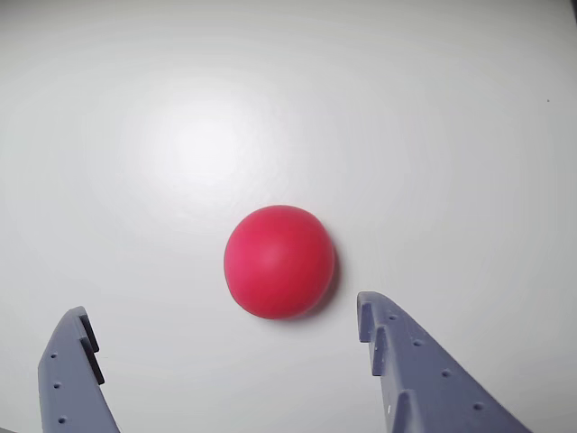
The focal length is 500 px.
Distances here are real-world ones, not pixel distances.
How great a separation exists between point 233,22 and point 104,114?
10.9 centimetres

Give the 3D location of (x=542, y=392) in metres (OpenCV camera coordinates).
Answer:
(0.148, 0.122, 0.285)

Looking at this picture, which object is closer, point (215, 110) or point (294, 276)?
point (294, 276)

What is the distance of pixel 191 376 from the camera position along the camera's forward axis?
0.286 metres

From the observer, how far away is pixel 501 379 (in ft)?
0.939

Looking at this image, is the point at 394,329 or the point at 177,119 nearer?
the point at 394,329

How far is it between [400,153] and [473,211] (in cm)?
5.9

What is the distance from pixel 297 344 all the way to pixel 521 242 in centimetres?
15.7

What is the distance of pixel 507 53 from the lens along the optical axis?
31.4 cm

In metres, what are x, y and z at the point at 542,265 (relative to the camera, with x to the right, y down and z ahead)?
(0.144, 0.035, 0.298)

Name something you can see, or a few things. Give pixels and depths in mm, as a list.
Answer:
- ball (279, 262): 233 mm

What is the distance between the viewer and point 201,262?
0.294 metres

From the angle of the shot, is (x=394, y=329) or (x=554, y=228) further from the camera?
(x=554, y=228)

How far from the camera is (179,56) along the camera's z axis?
30.7cm

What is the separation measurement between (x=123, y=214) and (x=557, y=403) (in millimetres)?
320

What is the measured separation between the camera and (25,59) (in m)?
0.305

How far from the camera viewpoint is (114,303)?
0.290m

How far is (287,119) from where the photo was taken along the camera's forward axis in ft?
0.997
